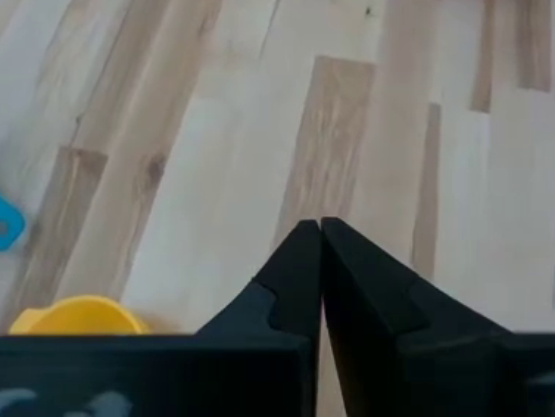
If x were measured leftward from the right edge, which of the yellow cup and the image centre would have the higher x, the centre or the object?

the object

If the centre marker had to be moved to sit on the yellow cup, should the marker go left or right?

left

